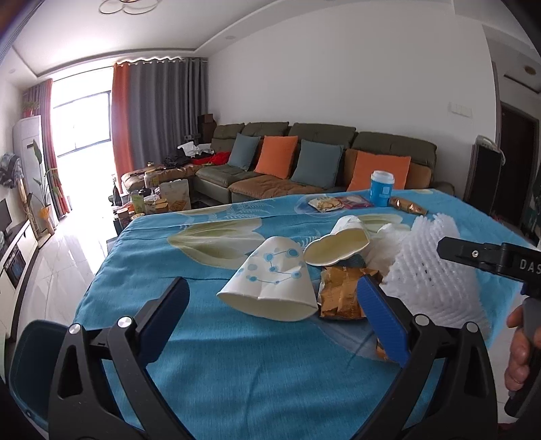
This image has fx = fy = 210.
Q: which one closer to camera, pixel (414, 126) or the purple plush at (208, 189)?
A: no purple plush in this image
Q: the depth at pixel (287, 328) (cm)?
A: 16.2
Q: Give the pixel coordinates of the sofa.
A: (321, 158)
Q: 10 centimeters: is the blue cloth at (236, 365) farther than that from the camera? Return a boolean.
A: true
Q: Do you have the gold snack wrapper in sight? Return a boolean.
A: true
